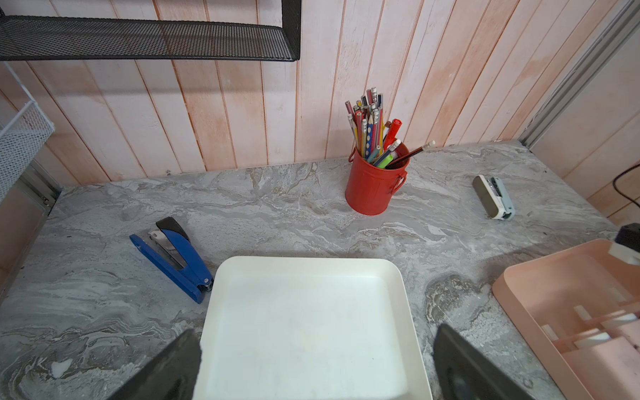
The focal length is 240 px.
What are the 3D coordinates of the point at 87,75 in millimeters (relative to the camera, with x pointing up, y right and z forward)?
(179, -356, 361)

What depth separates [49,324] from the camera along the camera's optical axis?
0.31 meters

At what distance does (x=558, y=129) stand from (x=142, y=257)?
98.0cm

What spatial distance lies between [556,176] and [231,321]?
784 millimetres

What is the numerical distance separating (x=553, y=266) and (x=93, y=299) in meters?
0.74

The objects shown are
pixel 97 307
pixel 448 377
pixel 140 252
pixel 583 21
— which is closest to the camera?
pixel 448 377

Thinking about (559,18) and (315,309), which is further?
(559,18)

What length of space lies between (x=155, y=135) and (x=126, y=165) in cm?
9.2

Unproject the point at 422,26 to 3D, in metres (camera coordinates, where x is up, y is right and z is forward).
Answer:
(0.295, 0.186, 0.436)

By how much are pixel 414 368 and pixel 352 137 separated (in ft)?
1.40

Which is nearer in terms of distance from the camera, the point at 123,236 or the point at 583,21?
the point at 123,236

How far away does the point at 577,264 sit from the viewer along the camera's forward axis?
0.44 m

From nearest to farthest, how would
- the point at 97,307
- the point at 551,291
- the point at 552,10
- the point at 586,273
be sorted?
the point at 97,307 → the point at 551,291 → the point at 586,273 → the point at 552,10

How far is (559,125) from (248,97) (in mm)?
782

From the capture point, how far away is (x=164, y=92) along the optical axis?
40.1cm

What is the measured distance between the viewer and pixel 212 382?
0.28 m

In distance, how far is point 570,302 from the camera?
39.3 centimetres

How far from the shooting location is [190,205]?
440 millimetres

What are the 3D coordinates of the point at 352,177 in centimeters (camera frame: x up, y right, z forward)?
(3.8, 5.9, 43.8)

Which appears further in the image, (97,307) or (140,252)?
(140,252)

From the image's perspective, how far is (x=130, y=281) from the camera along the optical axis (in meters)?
0.35

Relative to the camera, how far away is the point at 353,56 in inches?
17.38

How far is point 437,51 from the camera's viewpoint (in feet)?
1.56
